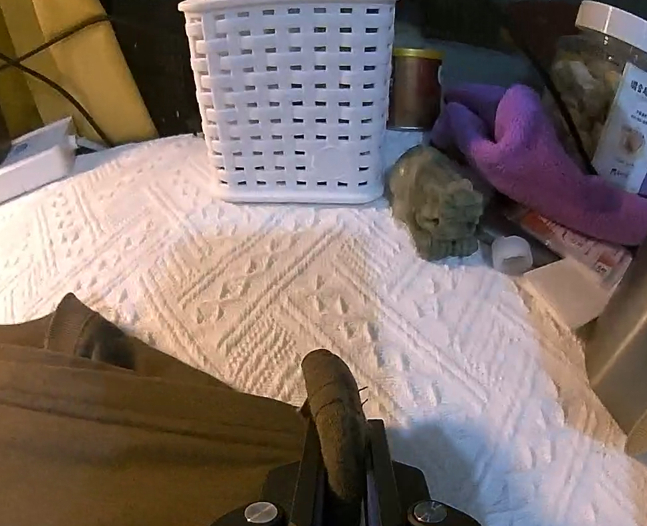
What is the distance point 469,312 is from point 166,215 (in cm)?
16.9

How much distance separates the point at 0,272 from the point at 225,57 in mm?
182

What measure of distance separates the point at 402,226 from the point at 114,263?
15.2cm

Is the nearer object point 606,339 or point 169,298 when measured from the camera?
point 606,339

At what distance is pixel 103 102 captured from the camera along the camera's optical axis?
0.871 ft

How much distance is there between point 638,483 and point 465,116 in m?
0.204

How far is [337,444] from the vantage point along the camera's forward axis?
3.56 inches

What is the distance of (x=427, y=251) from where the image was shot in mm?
187

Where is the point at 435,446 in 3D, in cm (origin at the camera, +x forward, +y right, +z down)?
(12.6, 3.8, 6.2)

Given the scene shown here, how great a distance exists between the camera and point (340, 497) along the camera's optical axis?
8.2 centimetres

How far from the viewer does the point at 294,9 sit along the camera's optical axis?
0.152m

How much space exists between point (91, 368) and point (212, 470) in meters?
0.063

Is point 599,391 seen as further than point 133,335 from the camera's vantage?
No

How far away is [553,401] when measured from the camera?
135 mm

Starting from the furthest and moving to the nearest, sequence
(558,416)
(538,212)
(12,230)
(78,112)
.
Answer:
(78,112) > (12,230) > (538,212) > (558,416)

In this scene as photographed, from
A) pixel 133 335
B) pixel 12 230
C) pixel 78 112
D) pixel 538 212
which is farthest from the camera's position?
pixel 78 112

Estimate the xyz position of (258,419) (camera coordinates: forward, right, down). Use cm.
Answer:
(12.4, -2.2, 5.0)

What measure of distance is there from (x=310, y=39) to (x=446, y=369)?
15.0 centimetres

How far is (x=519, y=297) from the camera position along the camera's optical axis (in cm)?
17.3

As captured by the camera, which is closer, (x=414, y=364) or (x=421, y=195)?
(x=414, y=364)

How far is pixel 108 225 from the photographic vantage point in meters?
0.220

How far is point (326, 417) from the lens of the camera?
0.097 m

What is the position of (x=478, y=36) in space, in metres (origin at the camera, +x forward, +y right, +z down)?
(0.385, 0.164, -0.261)
